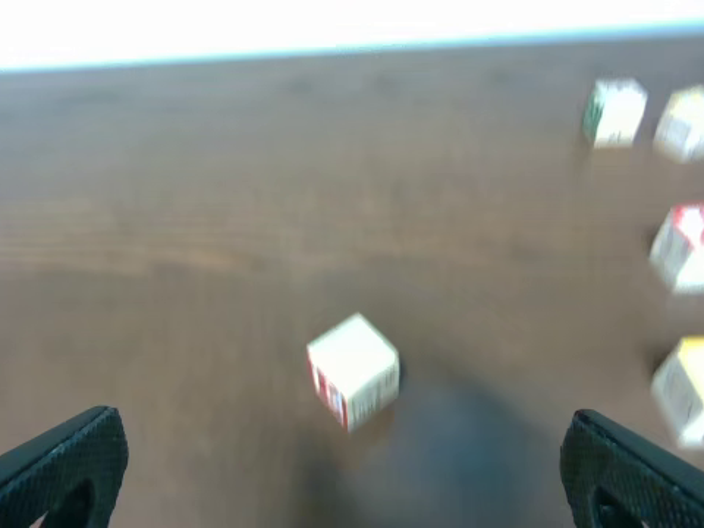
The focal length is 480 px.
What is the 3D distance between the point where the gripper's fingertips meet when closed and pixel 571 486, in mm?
47

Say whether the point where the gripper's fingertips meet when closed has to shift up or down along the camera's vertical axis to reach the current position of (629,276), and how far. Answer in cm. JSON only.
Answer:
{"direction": "up", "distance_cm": 2.7}

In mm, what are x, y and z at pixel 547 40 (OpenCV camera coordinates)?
(213, -244, 522)

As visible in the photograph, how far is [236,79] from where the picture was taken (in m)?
0.502

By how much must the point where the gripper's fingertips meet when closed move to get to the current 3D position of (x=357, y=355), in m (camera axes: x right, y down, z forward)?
(0.006, 0.007, 0.116)

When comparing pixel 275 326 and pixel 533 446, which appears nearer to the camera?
pixel 533 446

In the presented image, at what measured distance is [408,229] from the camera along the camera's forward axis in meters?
0.312

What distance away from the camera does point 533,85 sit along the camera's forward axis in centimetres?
44.5

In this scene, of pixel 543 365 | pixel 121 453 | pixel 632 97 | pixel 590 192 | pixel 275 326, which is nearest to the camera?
pixel 121 453

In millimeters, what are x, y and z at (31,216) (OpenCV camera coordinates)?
(-242, -36, 350)

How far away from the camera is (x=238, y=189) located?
1.177 feet

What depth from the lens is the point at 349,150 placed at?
1.272 feet

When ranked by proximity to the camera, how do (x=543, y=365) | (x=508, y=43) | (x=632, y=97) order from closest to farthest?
(x=543, y=365) → (x=632, y=97) → (x=508, y=43)

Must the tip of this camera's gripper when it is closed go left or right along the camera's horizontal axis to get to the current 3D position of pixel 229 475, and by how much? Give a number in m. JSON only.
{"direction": "left", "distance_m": 0.050}

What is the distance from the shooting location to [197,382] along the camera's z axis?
0.241 m

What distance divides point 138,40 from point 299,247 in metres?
0.443

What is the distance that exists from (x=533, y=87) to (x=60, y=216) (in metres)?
0.418

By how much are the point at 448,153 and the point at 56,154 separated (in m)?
0.341

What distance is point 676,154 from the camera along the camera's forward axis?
1.162 ft

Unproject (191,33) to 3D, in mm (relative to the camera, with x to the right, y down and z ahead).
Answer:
(-196, -281, 572)

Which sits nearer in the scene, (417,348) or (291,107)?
(417,348)

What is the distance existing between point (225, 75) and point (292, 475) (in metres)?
0.440

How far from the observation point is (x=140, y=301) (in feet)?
0.928

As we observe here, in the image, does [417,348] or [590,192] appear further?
[590,192]

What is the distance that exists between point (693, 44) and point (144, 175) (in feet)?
1.796

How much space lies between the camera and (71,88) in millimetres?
515

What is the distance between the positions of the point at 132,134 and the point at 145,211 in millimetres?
129
